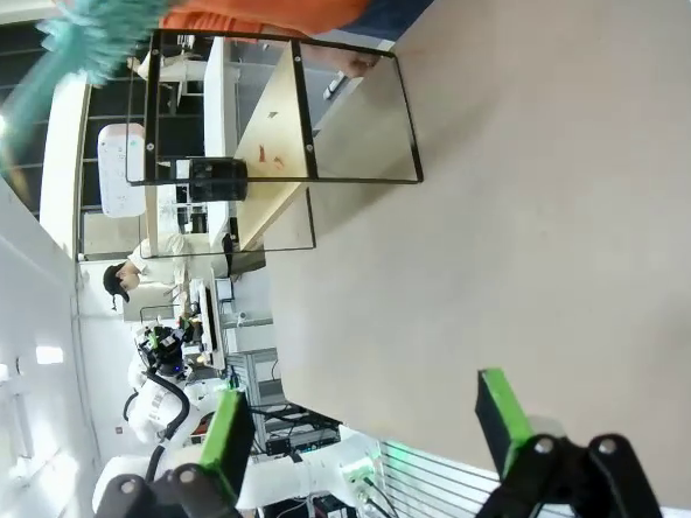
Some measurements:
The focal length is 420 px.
Can you tell me whether the point at [686, 196] or the point at [307, 393] is closer to the camera?
=> The point at [686, 196]
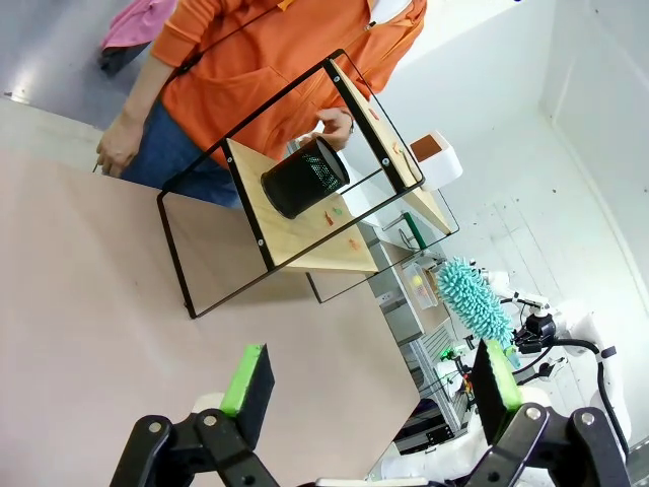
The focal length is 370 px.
Can you tell me whether the point at [588, 114] or the point at [165, 438] is closer to the camera?
=> The point at [165, 438]
